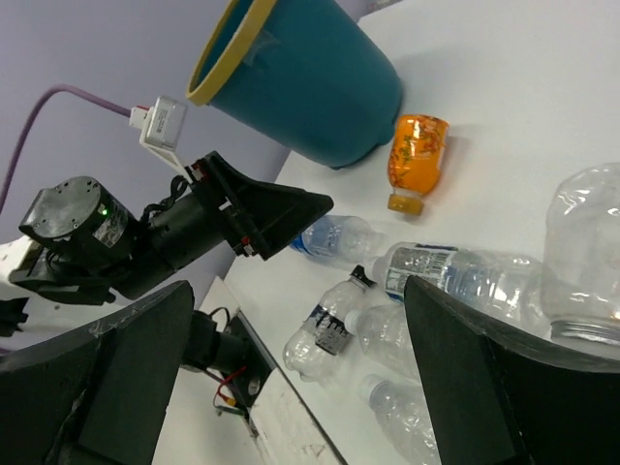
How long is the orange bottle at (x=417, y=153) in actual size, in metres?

roughly 0.117 m

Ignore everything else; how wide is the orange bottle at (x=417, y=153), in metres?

roughly 0.063 m

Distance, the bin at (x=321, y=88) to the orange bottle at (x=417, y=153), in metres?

roughly 0.160 m

